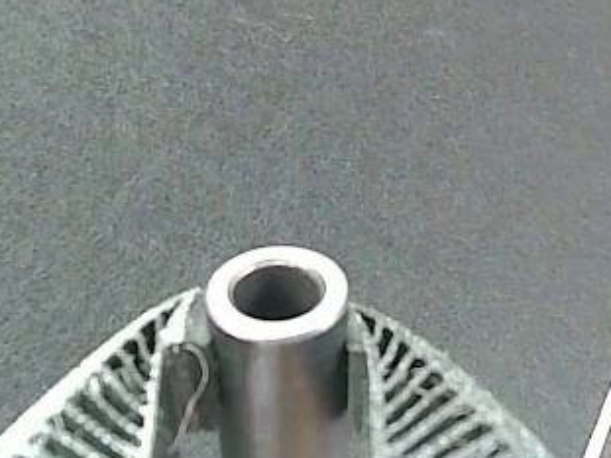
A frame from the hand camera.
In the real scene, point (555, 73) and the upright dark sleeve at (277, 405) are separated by 0.287 m, point to point.
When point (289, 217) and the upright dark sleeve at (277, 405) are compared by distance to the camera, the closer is the upright dark sleeve at (277, 405).
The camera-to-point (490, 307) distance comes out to 0.300 m.
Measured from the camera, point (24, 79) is 0.275 m away.
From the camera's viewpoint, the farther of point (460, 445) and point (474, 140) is point (474, 140).
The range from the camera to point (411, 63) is 0.343 m.
